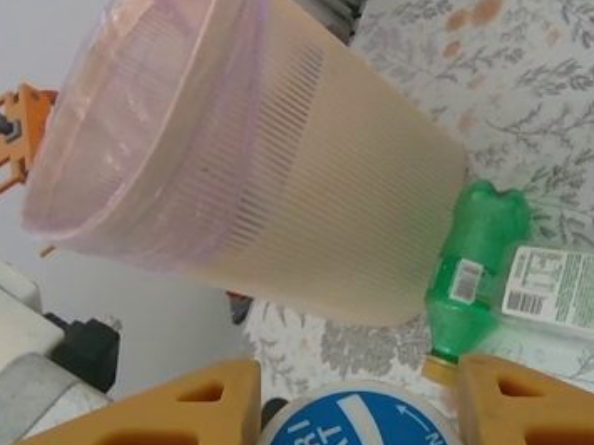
checking depth order, point (x=544, y=410) or point (x=220, y=325) nearer the camera? Point (x=544, y=410) is nearer.
Compute the depth of point (x=241, y=412) in camera coordinates. Measure in millimetres. About 78 mm from the camera.
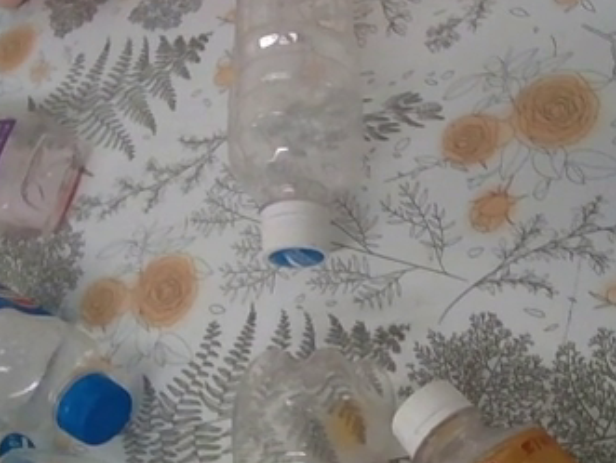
checking depth order, point (x=99, y=410) or point (x=56, y=145) nearer the camera? Point (x=99, y=410) is nearer.
Compute the depth of point (x=58, y=441) in camera coordinates. Measure in millimetres. About 362 mm from the camera.
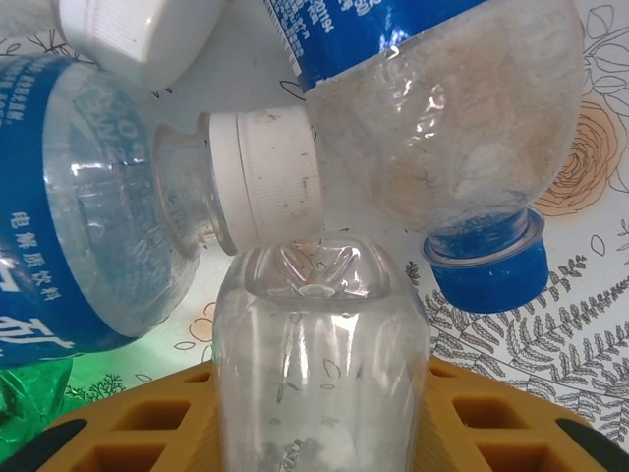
checking depth order, point (x=588, y=308) or point (x=418, y=140) nearer the camera? Point (x=418, y=140) is nearer.
Compute the depth of point (x=532, y=82) in camera coordinates. Measure in millimetres. About 72 mm from the camera.
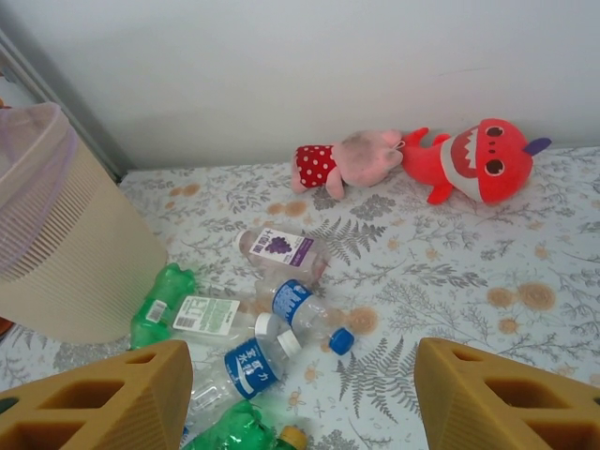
checking depth order, point (x=319, y=69) or point (x=64, y=213) nearer the camera? Point (x=64, y=213) is nearer.
Compute the depth of point (x=528, y=214) in camera coordinates. Measure in millimetres. About 529 mm from the camera.
